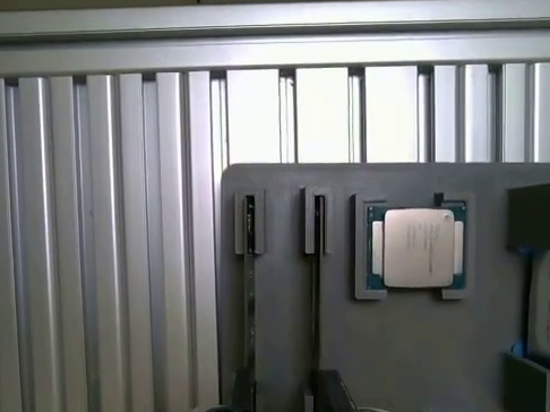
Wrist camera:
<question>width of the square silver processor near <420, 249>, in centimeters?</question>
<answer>I'd estimate 3.9 cm.</answer>
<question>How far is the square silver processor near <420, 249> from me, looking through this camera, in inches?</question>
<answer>About 9.3 in from the camera.</answer>
